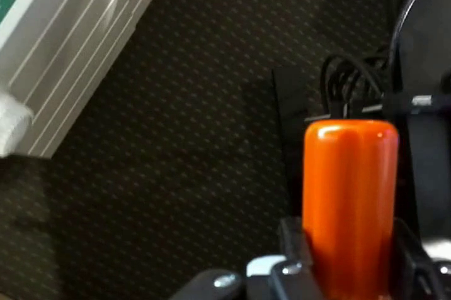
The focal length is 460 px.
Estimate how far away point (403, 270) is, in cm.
14.4
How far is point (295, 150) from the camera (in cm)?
112.2
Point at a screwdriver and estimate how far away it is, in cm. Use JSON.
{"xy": [350, 188], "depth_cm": 14.1}
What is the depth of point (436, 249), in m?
0.434
